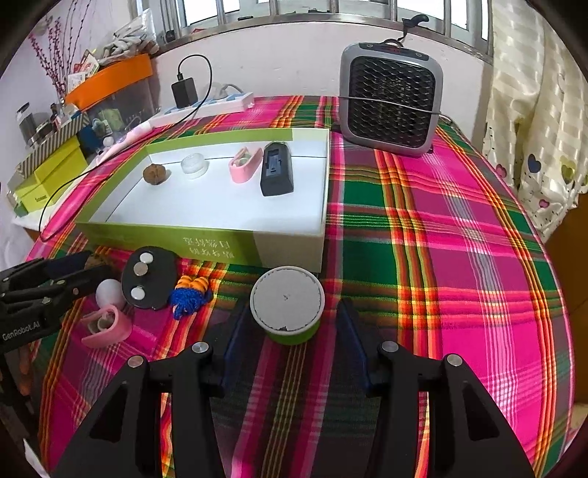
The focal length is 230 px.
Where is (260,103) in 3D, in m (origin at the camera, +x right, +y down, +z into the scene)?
(-0.067, -0.306, 0.409)

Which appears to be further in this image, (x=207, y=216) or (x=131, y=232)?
(x=207, y=216)

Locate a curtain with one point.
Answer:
[532,110]

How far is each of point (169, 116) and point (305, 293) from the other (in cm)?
50.3

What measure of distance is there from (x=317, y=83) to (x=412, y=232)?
479mm

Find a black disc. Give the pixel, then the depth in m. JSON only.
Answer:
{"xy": [150, 278], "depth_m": 0.128}

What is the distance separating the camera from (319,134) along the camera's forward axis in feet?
0.685

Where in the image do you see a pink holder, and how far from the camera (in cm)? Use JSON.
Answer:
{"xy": [106, 325], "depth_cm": 11.0}

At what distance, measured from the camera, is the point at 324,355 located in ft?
0.363

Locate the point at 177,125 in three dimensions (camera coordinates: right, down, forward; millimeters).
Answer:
(-242, -255, 382)

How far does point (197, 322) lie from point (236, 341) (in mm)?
54

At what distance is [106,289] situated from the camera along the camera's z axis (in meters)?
0.118

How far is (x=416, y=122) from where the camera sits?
19.0cm

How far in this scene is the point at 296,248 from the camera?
125 millimetres

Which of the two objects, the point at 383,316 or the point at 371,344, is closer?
the point at 371,344

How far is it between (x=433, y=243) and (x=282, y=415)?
6.13 inches

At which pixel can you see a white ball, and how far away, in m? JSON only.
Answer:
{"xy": [110, 291], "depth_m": 0.119}

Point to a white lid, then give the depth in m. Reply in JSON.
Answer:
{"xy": [286, 305], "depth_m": 0.098}

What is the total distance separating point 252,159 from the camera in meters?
0.207

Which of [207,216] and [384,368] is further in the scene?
[207,216]

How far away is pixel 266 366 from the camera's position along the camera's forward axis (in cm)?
10.8

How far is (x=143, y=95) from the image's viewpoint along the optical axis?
0.428 m

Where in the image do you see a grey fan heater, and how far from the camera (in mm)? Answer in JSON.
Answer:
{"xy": [389, 107], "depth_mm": 193}
